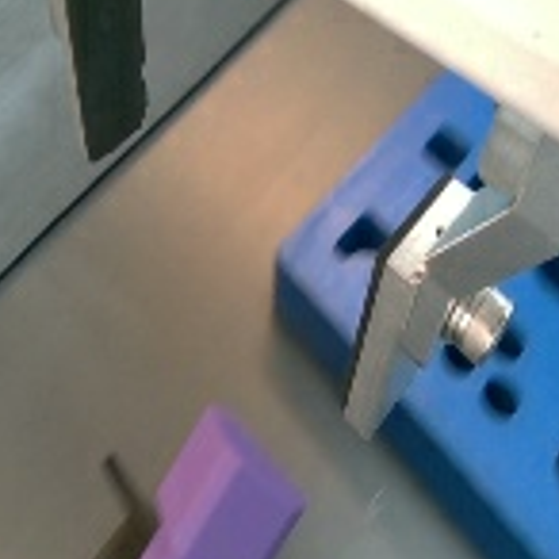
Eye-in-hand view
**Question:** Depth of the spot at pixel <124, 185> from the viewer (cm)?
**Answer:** 44.5

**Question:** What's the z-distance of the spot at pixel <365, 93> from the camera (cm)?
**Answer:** 48.6

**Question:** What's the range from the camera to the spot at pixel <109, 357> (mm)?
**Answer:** 386

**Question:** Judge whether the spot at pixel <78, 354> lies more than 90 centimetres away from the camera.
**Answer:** no

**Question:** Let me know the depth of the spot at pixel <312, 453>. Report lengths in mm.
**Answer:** 365

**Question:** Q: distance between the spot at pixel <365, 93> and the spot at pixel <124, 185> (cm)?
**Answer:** 19.3

